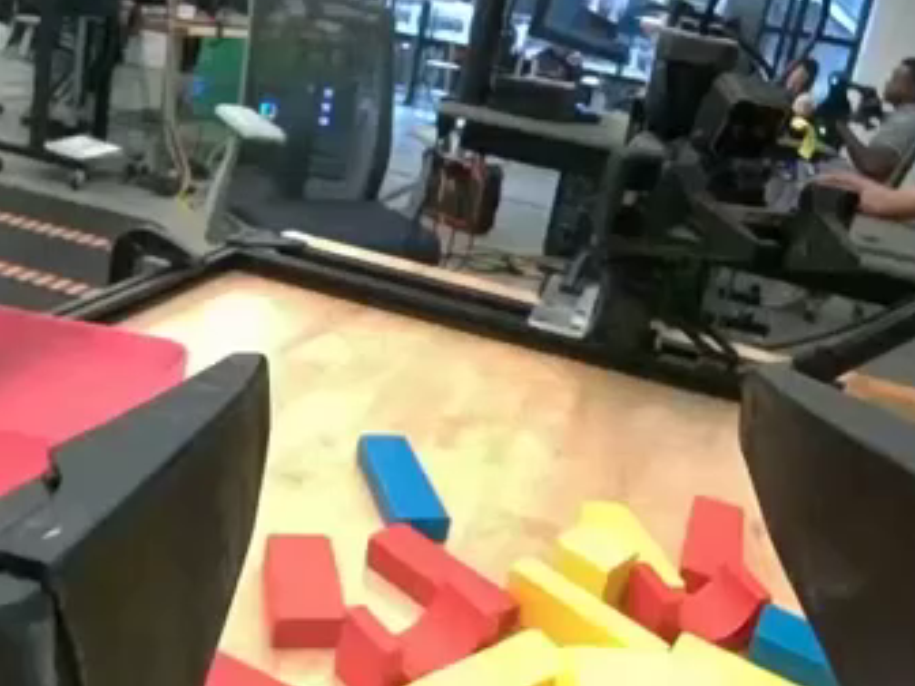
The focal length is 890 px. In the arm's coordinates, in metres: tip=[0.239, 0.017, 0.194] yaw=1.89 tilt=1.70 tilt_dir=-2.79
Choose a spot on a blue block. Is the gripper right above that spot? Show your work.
Blue block: pixel (398, 485)
Going straight down, the gripper lands: below the image
Gap right in the image ≈ -0.003 m
Gap up in the image ≈ 0.338 m
Image right, in the arm's axes = (cos(yaw), sin(yaw)) = (cos(1.89), sin(1.89)) = (-0.314, 0.949)
Image up, in the arm's axes = (-sin(yaw), cos(yaw)) = (-0.949, -0.314)
Move = gap right × image right + gap up × image up = -0.003 × (-0.314, 0.949) + 0.338 × (-0.949, -0.314) = (-0.320, -0.109) m
Target = tip + move = (0.239, 0.017) + (-0.320, -0.109) = (-0.081, -0.092) m
Length of the move = √((-0.320)² + (-0.109)²) = 0.338 m
Lined up (within 0.02 m)? 0.338 ≥ 0.02, so no
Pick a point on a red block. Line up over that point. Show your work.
Red block: pixel (303, 586)
Going straight down, the gripper lands: below the image
Gap right in the image ≈ -0.040 m
Gap up in the image ≈ 0.241 m
Image right, in the arm's axes = (cos(yaw), sin(yaw)) = (cos(1.89), sin(1.89)) = (-0.314, 0.949)
Image up, in the arm's axes = (-sin(yaw), cos(yaw)) = (-0.949, -0.314)
Move = gap right × image right + gap up × image up = -0.040 × (-0.314, 0.949) + 0.241 × (-0.949, -0.314) = (-0.216, -0.114) m
Target = tip + move = (0.239, 0.017) + (-0.216, -0.114) = (0.023, -0.097) m
Length of the move = √((-0.216)² + (-0.114)²) = 0.244 m
Lined up before moving (within 0.02 m)? 0.244 ≥ 0.02, so no
